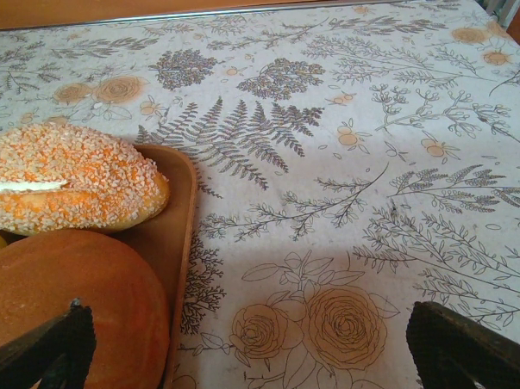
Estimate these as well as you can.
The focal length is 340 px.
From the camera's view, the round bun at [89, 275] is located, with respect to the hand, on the left.
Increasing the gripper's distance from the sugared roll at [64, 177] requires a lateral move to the right.
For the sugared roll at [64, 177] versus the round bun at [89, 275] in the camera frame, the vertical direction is up.
